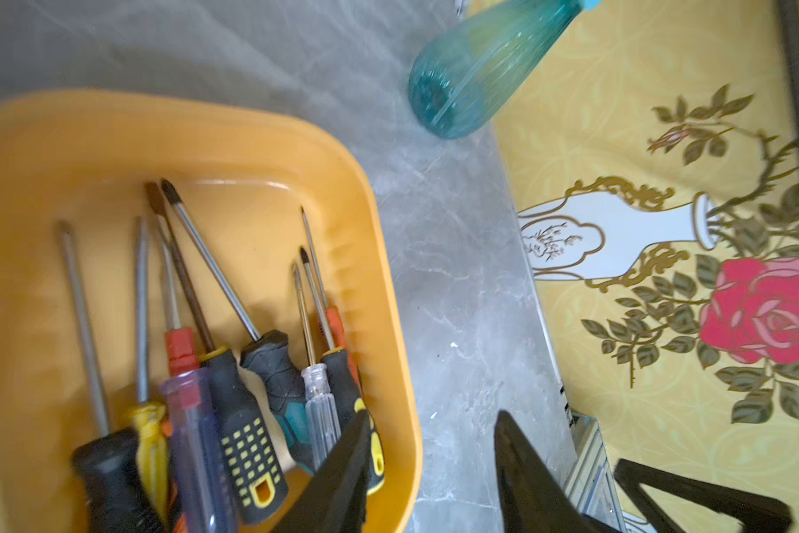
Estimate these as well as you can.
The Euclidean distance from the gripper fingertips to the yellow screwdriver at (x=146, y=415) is 15.4 cm.
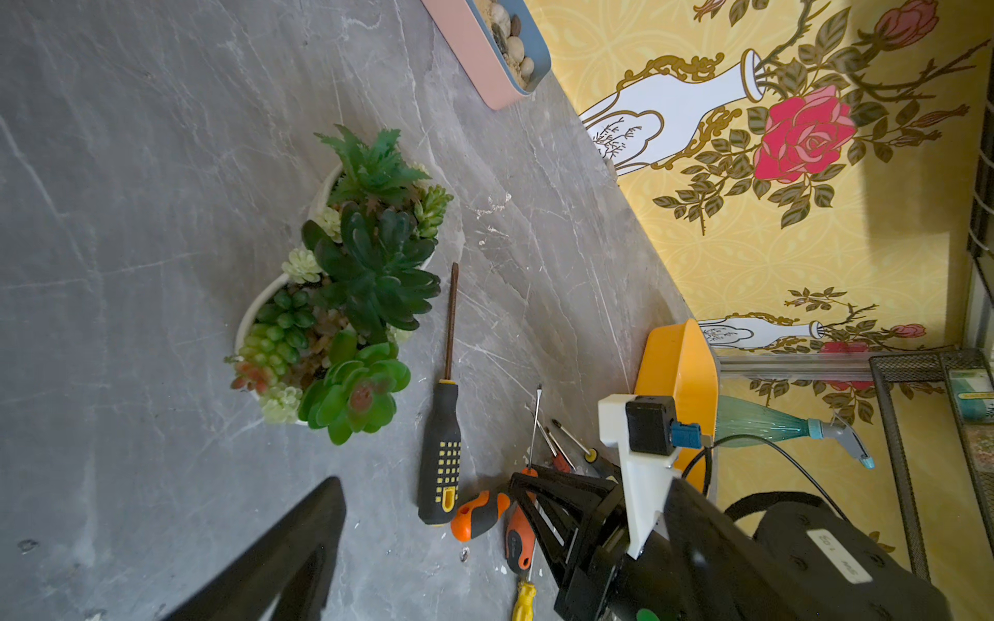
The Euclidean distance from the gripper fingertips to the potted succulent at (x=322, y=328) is 13.8 cm.
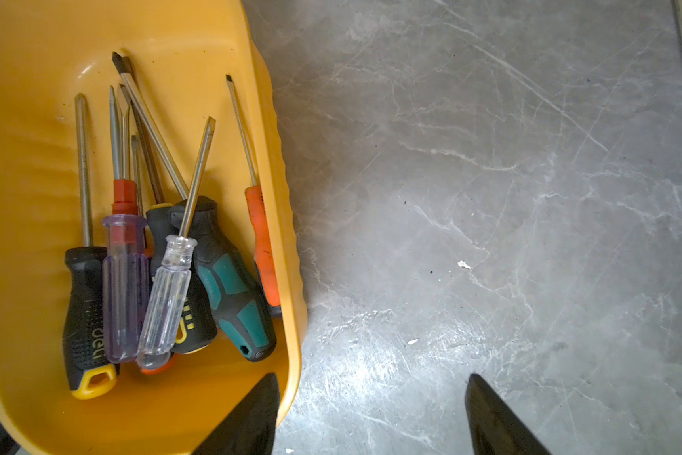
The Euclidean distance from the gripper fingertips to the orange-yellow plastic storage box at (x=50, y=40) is 27.9 cm.
